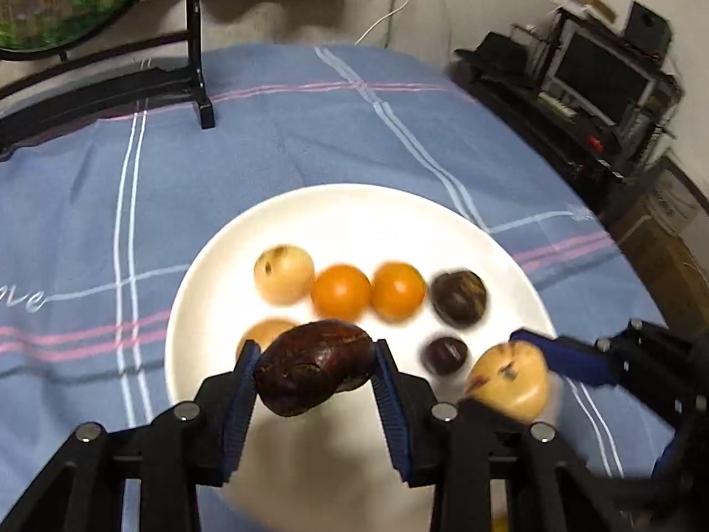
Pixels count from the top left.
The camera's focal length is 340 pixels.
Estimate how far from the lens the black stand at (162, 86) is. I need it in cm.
It's 36.1 centimeters away.

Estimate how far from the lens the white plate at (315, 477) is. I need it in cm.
It's 15.9 centimeters away.

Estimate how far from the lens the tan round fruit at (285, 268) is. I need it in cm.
It's 20.3 centimeters away.

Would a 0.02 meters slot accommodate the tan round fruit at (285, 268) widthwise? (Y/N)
N

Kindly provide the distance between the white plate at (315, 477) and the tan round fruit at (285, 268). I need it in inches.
Around 4.9 inches, point to point.

